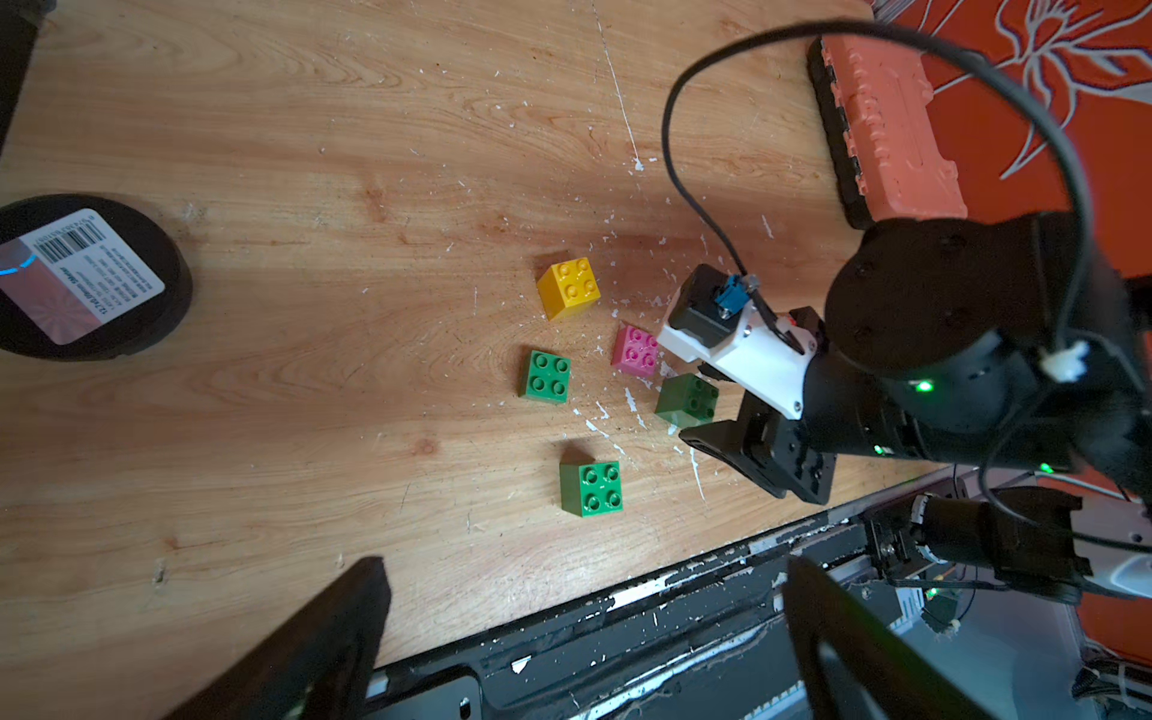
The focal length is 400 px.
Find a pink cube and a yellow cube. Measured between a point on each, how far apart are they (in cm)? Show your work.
Pink cube: at (633, 356), depth ≈ 32.9 cm
Yellow cube: at (570, 293), depth ≈ 29.5 cm
Offset in the image plane ≈ 6.7 cm
Depth offset = 32.9 − 29.5 = 3.4 cm
Total distance = √(offset in the image plane² + depth offset²) = √(6.7² + 3.4²) = 7.5 cm
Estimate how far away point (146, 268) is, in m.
0.213
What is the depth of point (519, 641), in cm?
27.1
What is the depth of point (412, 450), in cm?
26.7
